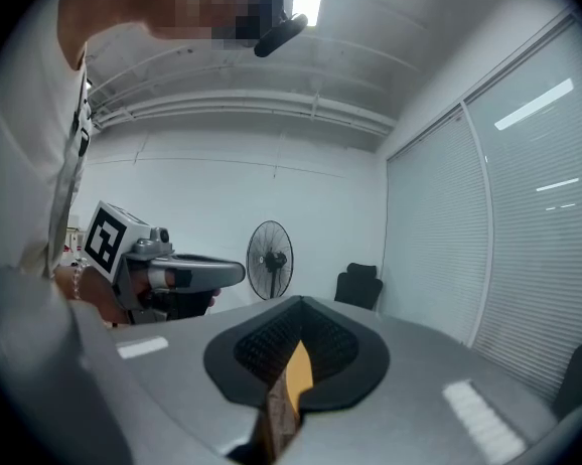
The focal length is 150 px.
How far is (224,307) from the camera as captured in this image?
1797mm

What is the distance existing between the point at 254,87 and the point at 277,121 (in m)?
0.639

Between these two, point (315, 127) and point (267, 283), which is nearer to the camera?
point (267, 283)

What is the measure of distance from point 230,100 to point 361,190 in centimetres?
203.4

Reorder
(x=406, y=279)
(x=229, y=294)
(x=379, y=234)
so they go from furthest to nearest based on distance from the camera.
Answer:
(x=229, y=294)
(x=379, y=234)
(x=406, y=279)

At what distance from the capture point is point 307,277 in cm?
180.1

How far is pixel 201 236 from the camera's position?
1837mm

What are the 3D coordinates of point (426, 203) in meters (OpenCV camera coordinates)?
(1.112, -0.225, 0.969)

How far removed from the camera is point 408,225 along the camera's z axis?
46.65 inches

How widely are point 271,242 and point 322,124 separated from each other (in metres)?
1.809

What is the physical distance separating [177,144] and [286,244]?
230.2 cm

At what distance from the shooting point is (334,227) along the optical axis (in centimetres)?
180.8

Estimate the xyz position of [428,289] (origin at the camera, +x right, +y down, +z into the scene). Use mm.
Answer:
(1026, 450, 864)

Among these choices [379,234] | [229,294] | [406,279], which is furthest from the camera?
[229,294]

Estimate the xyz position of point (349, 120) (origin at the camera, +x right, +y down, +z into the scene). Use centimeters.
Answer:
(67.9, -132.1, 144.6)

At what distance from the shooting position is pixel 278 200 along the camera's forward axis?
1835 millimetres

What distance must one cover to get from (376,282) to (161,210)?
295.4cm

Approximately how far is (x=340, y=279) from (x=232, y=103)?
8.279ft

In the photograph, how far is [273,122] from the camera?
6.149 feet

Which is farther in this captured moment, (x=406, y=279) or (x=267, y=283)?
(x=267, y=283)

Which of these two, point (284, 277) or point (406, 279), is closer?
point (406, 279)

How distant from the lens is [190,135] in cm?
188.7

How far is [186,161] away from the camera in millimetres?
1874
